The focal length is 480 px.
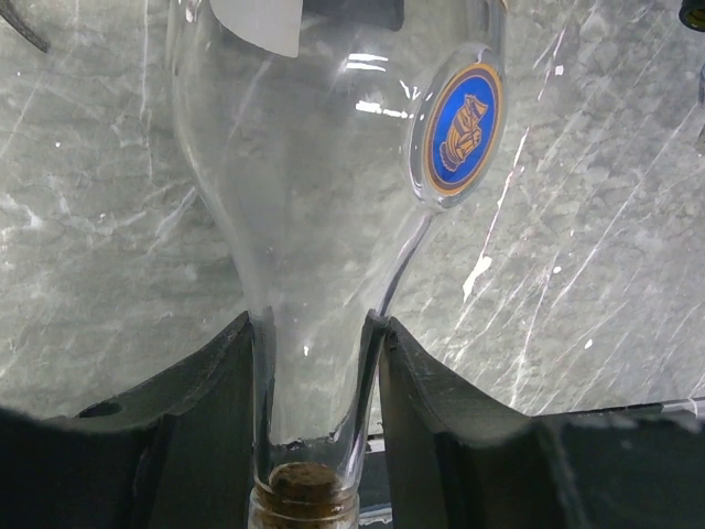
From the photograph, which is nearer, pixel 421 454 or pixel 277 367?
pixel 421 454

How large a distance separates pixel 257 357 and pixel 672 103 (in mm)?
376

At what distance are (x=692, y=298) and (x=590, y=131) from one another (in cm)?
28.5

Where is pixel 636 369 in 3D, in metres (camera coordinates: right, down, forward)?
(0.290, 0.108, 0.487)

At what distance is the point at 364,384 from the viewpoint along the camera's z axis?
12.6 centimetres

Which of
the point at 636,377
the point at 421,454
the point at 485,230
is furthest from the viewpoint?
the point at 636,377

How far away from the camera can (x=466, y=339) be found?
33.4 cm

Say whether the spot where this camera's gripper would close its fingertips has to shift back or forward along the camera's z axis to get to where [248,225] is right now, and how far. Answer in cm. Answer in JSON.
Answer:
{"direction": "back", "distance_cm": 2.9}

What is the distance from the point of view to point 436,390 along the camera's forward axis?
8.6 centimetres

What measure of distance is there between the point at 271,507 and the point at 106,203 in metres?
0.137

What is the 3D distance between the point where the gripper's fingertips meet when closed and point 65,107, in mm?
125

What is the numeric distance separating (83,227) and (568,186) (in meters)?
0.296

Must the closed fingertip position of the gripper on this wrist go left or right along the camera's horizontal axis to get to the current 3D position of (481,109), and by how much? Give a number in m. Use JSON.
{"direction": "right", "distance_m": 0.042}

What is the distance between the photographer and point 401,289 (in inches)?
11.29

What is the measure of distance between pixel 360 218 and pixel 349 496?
7.2 cm

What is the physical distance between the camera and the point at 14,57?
0.160 metres

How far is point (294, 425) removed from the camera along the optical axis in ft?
0.402

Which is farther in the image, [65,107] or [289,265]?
[65,107]

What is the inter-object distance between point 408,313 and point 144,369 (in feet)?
0.505

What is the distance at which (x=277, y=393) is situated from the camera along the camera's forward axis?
0.397 feet

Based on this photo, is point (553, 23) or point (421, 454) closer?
point (421, 454)

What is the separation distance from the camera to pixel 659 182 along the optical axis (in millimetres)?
384

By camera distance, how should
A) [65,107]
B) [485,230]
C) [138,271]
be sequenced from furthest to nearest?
1. [485,230]
2. [138,271]
3. [65,107]

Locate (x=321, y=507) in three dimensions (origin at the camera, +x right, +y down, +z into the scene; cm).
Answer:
(-0.8, 6.2, 12.0)

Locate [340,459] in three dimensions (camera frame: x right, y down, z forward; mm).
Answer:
(-3, 50, 123)

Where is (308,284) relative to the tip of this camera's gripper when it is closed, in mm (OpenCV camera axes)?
(-2, -13, -30)

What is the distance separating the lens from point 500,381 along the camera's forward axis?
1.229 ft
